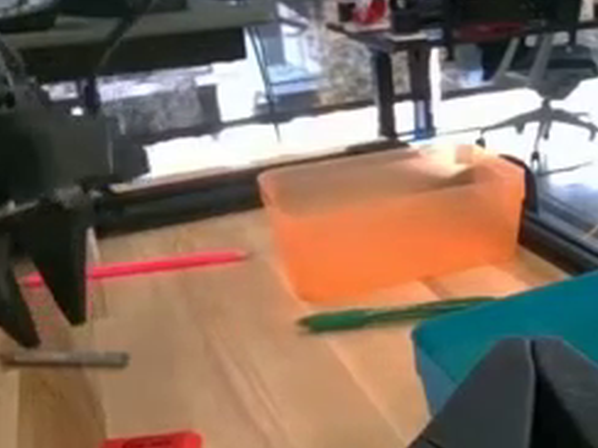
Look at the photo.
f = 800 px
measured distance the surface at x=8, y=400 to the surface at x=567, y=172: 335.7 cm
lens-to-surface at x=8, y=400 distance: 49.5 cm
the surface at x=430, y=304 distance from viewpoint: 52.6 cm
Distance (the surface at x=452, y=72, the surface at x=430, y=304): 337.6 cm
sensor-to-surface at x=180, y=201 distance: 77.5 cm
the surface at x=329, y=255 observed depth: 55.5 cm
